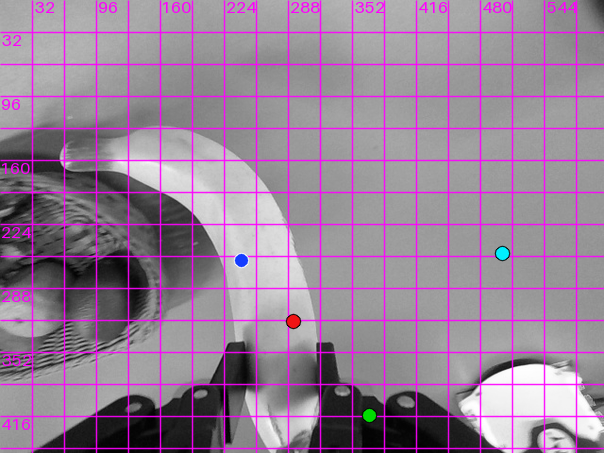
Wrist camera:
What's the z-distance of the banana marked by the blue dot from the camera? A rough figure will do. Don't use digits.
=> Sixteen centimetres
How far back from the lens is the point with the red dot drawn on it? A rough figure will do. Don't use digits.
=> Fifteen centimetres
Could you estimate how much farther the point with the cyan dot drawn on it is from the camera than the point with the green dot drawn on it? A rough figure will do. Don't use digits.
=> Thirty-four centimetres
